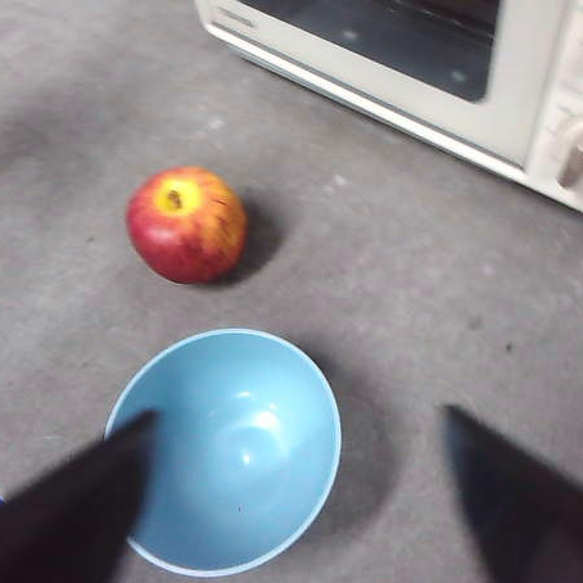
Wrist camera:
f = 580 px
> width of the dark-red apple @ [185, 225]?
3.1 in
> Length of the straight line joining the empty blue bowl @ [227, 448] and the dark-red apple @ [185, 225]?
5.3 in
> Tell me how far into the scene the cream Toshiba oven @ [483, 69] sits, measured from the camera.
13.1 in
